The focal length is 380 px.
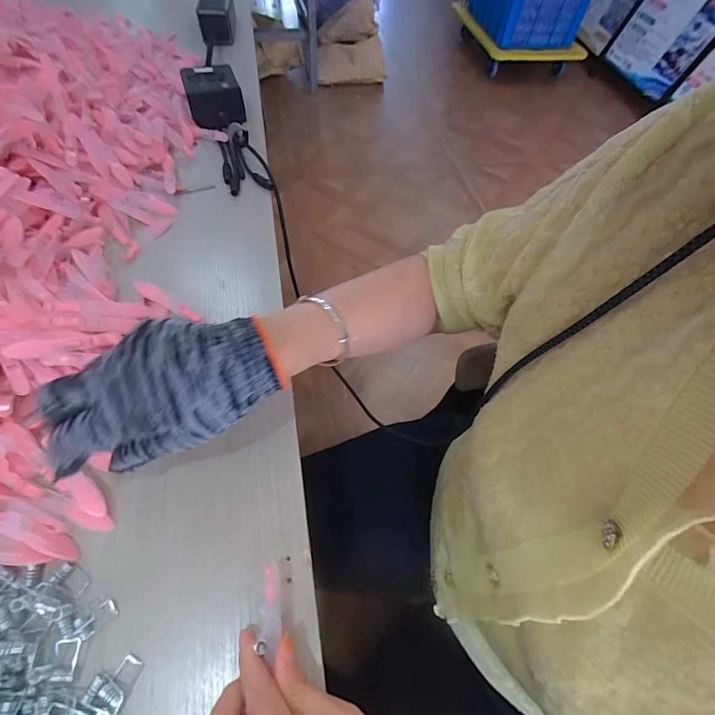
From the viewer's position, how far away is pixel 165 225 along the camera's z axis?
41.6 centimetres

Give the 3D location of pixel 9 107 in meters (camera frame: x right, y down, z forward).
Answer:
(-0.357, -0.257, 0.392)

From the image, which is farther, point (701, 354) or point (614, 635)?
point (614, 635)

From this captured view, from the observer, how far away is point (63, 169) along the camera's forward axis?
41.4 centimetres

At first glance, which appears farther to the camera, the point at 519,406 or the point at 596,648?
the point at 519,406

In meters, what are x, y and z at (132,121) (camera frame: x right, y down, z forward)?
(-0.281, -0.295, 0.477)

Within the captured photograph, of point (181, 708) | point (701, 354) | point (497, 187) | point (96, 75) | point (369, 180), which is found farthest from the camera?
point (497, 187)

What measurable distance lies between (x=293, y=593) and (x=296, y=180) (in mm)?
1664

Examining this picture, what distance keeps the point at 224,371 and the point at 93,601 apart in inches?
6.79

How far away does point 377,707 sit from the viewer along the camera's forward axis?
0.401 meters

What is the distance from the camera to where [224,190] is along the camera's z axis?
0.466 meters

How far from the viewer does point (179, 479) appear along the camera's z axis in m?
0.289

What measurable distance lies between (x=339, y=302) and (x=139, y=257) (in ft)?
0.796

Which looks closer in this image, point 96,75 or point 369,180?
point 96,75

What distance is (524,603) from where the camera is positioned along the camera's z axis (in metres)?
0.239

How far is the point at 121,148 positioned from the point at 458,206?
5.300 feet

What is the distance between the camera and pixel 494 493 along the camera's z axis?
0.257m

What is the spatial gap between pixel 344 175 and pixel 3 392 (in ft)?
5.075

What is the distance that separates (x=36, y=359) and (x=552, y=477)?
385 millimetres

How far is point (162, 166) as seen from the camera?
18.30 inches

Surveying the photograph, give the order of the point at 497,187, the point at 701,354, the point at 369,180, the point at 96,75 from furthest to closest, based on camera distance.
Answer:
the point at 497,187 → the point at 369,180 → the point at 96,75 → the point at 701,354

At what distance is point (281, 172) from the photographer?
1.586m

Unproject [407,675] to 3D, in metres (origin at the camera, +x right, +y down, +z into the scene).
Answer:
(0.055, 0.351, 0.420)
